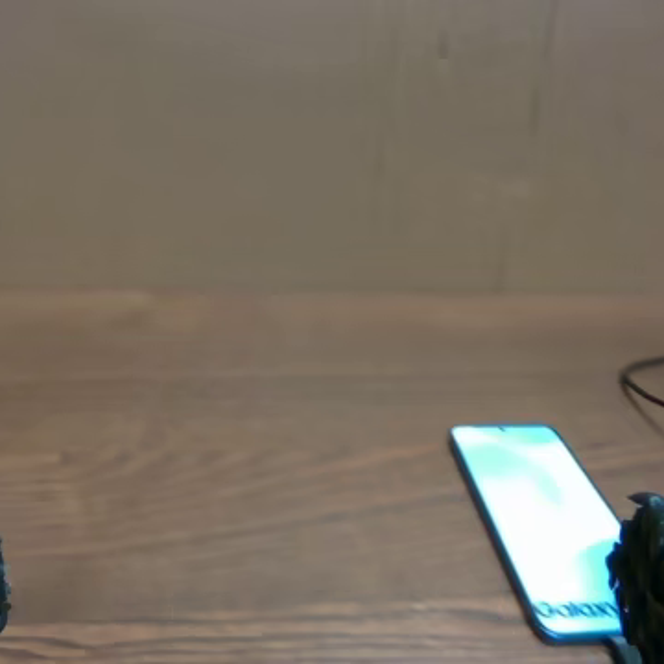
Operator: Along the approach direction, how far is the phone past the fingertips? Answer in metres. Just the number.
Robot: 0.184
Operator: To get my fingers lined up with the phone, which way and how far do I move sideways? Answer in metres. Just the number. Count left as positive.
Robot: -0.146
